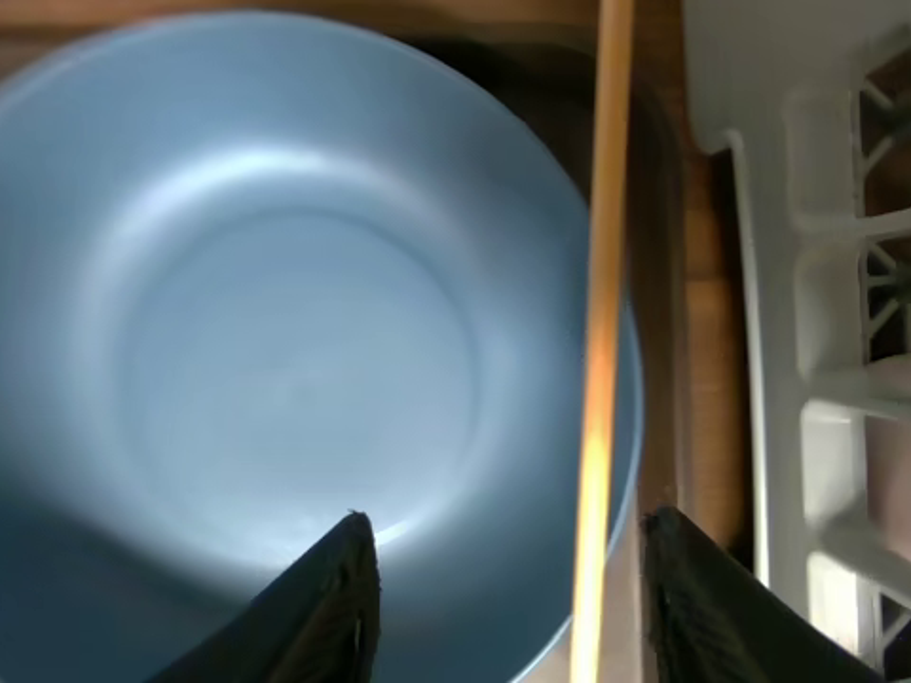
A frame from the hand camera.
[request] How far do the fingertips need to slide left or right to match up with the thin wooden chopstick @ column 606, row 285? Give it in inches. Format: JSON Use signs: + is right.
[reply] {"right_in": 1.0}
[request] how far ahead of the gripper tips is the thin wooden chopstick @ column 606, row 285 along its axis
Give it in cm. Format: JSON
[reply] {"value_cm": 7.1}
